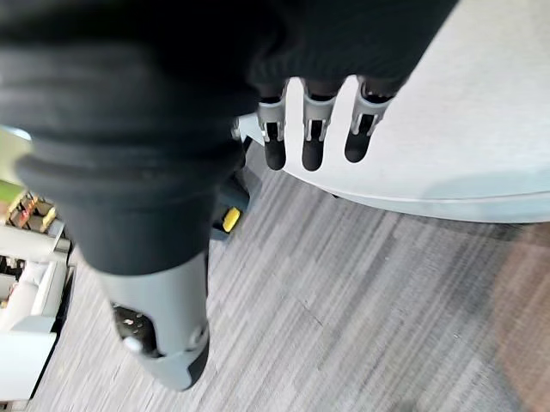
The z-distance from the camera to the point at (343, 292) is 29.2 in.
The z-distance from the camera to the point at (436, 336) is 22.3 in.
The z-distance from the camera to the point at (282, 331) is 33.0 in.
